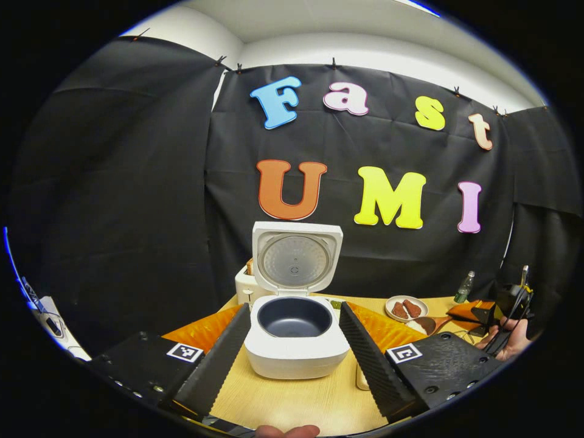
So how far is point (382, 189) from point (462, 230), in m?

0.49 metres.

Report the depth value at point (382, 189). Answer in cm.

76 centimetres.

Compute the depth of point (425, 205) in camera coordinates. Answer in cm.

73 centimetres.

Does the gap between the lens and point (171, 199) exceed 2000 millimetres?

No.

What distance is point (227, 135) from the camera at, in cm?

82 centimetres.

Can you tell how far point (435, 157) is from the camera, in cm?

69 centimetres.

